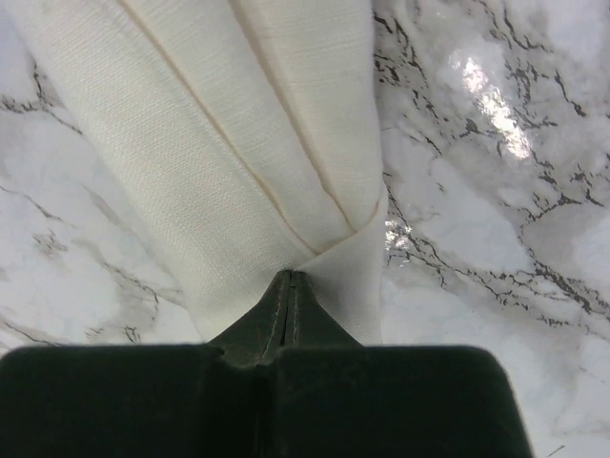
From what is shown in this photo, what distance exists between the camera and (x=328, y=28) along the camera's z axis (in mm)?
99

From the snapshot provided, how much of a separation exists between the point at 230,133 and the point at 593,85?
106 mm

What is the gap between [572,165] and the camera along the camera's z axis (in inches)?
4.58

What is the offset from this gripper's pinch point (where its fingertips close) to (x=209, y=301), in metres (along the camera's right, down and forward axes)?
(-0.034, 0.009, 0.004)

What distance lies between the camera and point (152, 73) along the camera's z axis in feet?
0.353

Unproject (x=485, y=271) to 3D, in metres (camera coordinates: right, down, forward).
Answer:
(0.068, 0.015, 0.142)

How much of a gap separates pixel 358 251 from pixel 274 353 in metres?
0.069

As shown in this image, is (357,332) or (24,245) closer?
(357,332)

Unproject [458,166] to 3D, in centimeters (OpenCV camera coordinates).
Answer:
(5.0, -2.1, 12.2)

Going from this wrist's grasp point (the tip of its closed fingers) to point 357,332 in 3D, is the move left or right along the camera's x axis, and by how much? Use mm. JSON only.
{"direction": "right", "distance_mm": 27}

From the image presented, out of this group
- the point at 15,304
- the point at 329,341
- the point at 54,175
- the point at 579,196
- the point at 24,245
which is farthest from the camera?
the point at 15,304

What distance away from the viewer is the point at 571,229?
5.03 inches

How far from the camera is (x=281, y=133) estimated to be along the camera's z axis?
0.115 m

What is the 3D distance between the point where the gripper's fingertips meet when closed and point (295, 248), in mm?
18

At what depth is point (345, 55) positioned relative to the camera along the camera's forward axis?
0.102m

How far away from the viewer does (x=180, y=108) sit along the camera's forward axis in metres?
0.113

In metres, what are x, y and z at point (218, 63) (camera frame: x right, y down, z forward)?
(-0.025, -0.047, 0.104)

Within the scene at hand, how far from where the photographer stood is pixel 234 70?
0.105 metres

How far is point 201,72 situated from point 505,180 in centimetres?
10.1

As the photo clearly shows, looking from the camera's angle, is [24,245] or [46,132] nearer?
[46,132]

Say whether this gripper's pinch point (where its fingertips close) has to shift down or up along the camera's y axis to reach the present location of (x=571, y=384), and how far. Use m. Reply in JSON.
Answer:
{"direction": "down", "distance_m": 0.050}

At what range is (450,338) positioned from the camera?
164mm

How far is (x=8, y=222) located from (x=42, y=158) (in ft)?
0.149

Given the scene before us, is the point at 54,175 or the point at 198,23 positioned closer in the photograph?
the point at 198,23

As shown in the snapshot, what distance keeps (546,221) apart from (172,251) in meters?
0.134

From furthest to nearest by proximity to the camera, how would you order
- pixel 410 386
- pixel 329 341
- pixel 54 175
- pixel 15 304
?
1. pixel 15 304
2. pixel 54 175
3. pixel 329 341
4. pixel 410 386

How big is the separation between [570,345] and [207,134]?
0.167m
